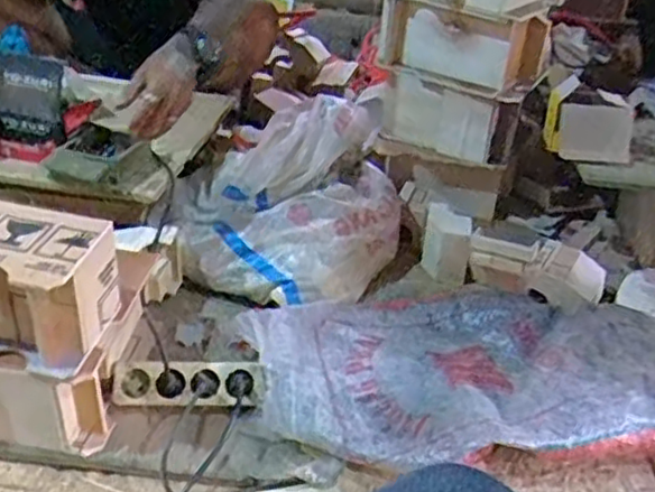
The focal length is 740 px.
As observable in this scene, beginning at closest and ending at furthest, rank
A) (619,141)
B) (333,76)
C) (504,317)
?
1. (504,317)
2. (619,141)
3. (333,76)

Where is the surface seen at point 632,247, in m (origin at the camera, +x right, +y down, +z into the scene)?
(0.568, 0.002, 1.370)

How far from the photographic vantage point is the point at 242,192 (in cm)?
116.4

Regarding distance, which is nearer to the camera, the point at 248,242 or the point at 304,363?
the point at 304,363

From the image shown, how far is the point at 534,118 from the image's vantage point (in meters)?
1.367

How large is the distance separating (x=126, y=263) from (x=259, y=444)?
11.92 inches

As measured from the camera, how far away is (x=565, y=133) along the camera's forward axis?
114.2cm

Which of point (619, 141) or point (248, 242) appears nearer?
point (248, 242)

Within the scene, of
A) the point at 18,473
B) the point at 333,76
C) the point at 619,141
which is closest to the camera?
the point at 18,473

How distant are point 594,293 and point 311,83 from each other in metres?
0.847

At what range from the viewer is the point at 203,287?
1.161m

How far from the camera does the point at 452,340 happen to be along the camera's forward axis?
1077 millimetres

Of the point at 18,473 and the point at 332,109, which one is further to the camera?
the point at 332,109

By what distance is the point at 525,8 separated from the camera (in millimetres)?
1334

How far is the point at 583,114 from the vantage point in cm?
113.2

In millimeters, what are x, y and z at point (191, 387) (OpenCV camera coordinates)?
(-174, 180, 953)

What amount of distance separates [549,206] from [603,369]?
558 mm

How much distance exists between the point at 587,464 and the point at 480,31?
2.348 ft

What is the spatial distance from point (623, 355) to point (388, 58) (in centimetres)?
71.3

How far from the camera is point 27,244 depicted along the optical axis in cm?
81.5

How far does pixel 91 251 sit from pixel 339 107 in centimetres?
62.0

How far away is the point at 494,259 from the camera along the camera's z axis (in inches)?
46.11

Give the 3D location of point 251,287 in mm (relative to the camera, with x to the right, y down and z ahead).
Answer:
(-113, 62, 1113)
